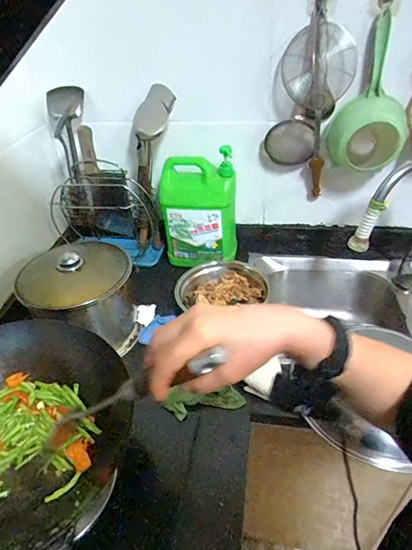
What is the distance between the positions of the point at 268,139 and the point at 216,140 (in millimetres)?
244

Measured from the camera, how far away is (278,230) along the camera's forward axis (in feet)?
3.576

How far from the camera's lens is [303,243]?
110.7 cm

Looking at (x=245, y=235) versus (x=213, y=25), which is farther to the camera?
(x=245, y=235)

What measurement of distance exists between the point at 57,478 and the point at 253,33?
3.076 ft

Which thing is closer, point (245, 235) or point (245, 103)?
point (245, 103)

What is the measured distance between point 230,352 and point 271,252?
33.36 inches

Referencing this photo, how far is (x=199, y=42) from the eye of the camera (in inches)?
36.88

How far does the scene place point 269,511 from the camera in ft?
3.591

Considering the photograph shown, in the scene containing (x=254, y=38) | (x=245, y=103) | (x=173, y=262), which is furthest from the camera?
(x=173, y=262)

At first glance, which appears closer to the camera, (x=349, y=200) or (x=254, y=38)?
(x=254, y=38)

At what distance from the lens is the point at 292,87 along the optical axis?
2.783ft

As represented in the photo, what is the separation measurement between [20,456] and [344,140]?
0.904 m

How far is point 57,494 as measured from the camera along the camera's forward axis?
53.7cm

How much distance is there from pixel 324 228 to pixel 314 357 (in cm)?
75.6

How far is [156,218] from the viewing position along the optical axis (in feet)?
3.423

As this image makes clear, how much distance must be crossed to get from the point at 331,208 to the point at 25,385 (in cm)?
87.9

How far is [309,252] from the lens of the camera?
44.44 inches

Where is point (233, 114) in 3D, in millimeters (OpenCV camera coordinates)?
(73, -419, 1014)

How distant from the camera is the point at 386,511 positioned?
883 millimetres

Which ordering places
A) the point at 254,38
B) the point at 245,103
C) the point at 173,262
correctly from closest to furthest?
the point at 254,38 < the point at 245,103 < the point at 173,262

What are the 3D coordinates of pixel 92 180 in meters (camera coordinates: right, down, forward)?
(-0.295, -0.245, 1.006)

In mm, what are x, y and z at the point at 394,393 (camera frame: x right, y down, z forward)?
(194, 122, 394)
